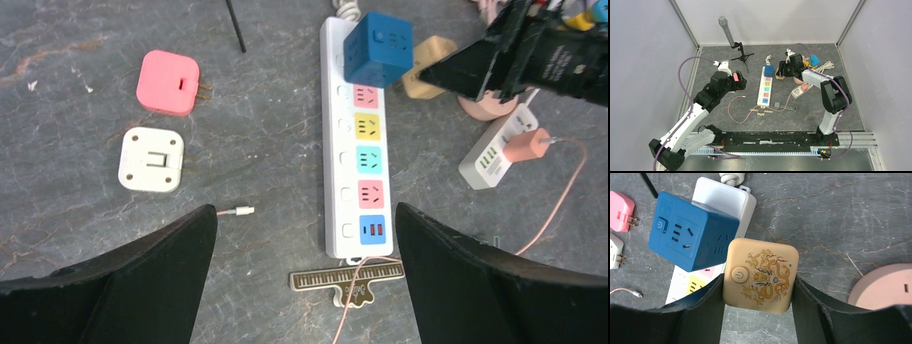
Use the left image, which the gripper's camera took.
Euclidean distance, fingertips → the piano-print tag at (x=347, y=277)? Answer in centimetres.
Approximately 24.8 centimetres.
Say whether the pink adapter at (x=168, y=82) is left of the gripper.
Yes.
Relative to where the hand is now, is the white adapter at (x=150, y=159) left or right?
Left.
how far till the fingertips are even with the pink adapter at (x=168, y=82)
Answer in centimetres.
Approximately 20.5 centimetres.
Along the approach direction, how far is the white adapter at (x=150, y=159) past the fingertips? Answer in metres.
Approximately 0.130 metres.
